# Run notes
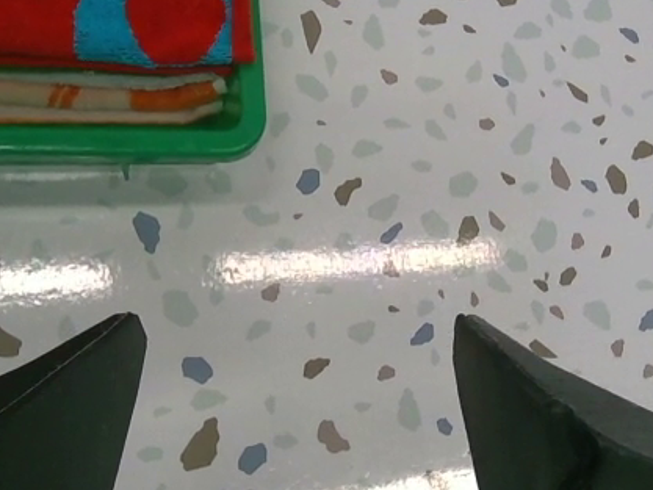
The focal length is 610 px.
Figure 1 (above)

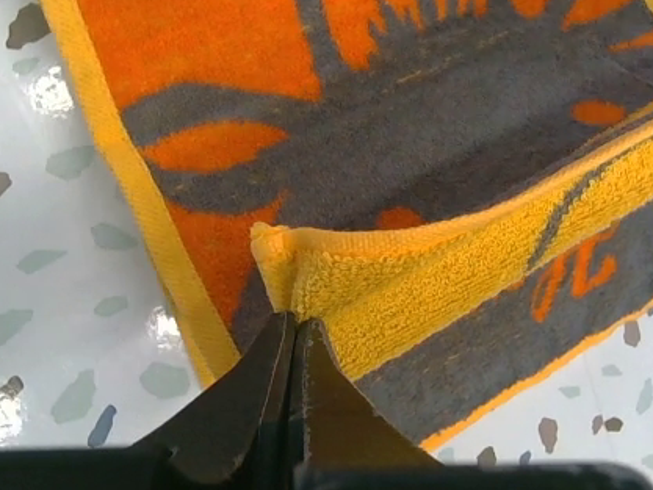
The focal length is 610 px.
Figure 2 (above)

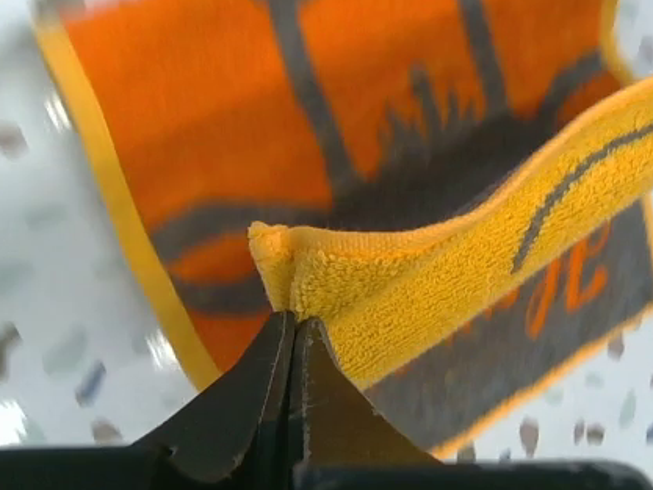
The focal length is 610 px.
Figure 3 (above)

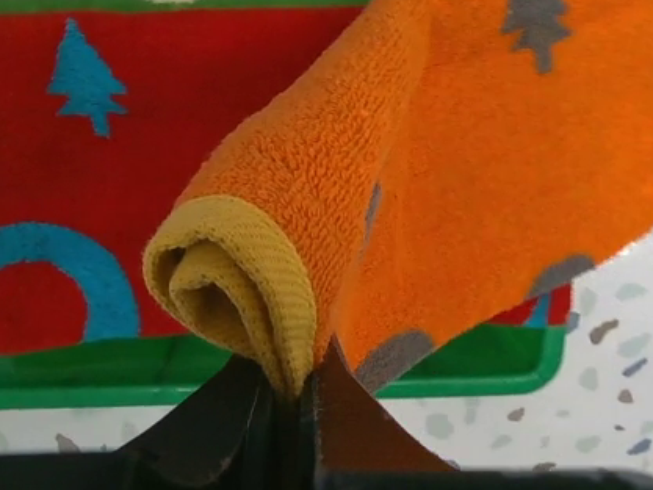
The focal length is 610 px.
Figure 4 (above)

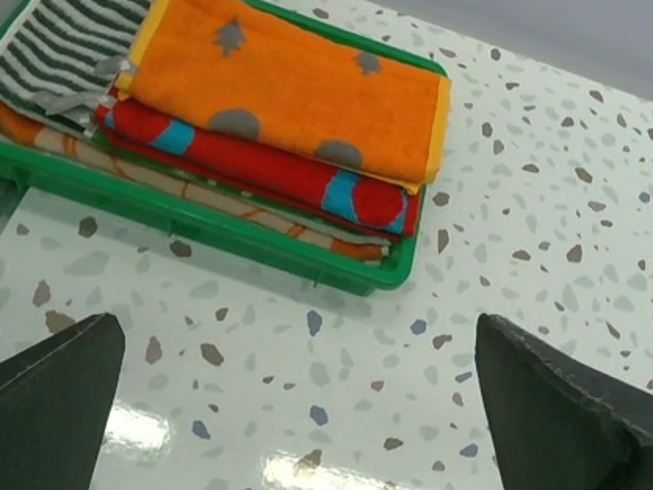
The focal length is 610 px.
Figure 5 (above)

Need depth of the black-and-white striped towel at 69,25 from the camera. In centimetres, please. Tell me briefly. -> 51.9 cm, roughly.
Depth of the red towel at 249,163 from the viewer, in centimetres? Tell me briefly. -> 45.9 cm from the camera.
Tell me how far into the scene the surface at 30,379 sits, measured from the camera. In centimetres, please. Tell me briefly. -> I'd estimate 10.2 cm.
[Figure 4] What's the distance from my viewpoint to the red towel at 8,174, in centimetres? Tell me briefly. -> Maybe 22.0 cm.
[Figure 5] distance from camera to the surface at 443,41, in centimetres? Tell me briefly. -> I'd estimate 69.1 cm.
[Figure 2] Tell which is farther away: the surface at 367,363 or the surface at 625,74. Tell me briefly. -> The surface at 625,74 sits farther back.
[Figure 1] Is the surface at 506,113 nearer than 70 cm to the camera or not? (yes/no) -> yes
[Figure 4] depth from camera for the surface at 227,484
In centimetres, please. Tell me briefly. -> Close to 4.6 cm.
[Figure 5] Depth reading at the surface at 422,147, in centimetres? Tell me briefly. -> 47.2 cm from the camera.
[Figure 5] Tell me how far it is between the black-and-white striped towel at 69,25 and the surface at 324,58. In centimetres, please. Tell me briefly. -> The distance is about 22.4 cm.
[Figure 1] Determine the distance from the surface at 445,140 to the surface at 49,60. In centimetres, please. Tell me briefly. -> Approximately 21.4 cm.
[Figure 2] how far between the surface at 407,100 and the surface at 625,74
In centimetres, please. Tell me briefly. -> My estimate is 10.4 cm.
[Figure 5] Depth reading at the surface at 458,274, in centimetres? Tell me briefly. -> Depth: 54.6 cm.
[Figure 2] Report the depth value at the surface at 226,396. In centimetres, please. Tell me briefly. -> It's 9.4 cm away.
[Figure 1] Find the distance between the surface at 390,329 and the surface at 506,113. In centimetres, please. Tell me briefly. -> Approximately 15.2 cm.
